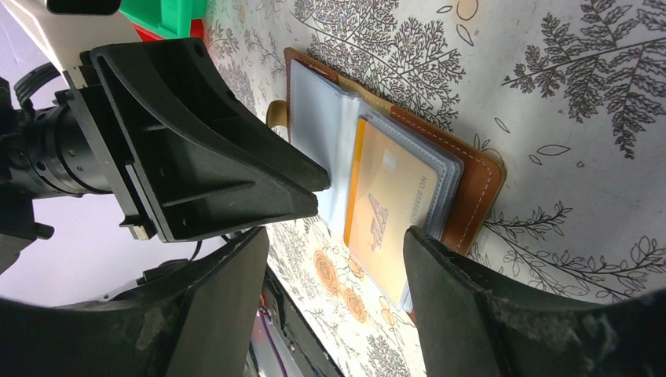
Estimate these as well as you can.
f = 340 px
camera to the orange credit card @ column 389, row 204 longer than camera to the spot at column 82, row 265? (yes/no)
No.

Say which is more distant from the camera: the spot at column 207, row 33 or the spot at column 504, row 211. Reply in plain English.
Probably the spot at column 207, row 33.

For my depth test, please say which of the spot at column 428, row 265 and the spot at column 400, row 93 is the farther object. Reply in plain English.
The spot at column 400, row 93, it's more distant.

Is the separation between the spot at column 88, row 171 and the camera under 0.08 m? (yes/no)
No.

Estimate the camera's range to the spot at column 388, row 170. Round it. Reply in plain English.
It's about 0.15 m away.

How far do you reckon the orange credit card @ column 389, row 204 is from the spot at column 428, row 265? Round it. Reply in plain English.
Looks like 0.06 m.

